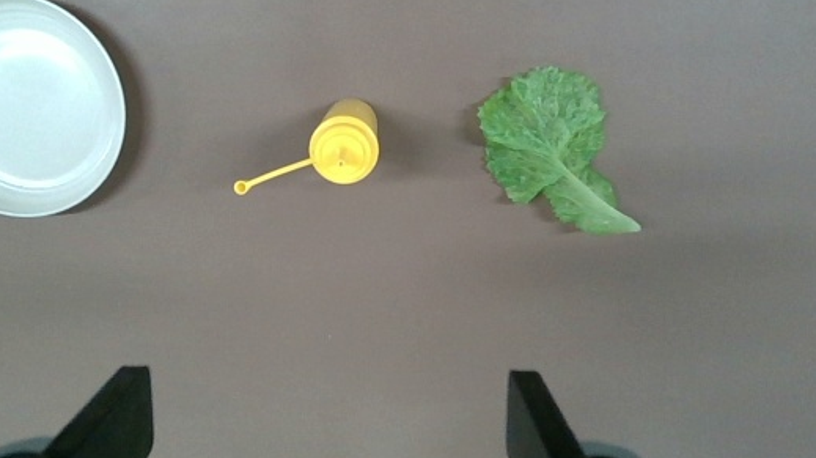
For the jaws to reach the crinkled green lettuce leaf near <549, 142>, they need to travel 16.8cm right, 3.5cm up and 37.6cm forward.
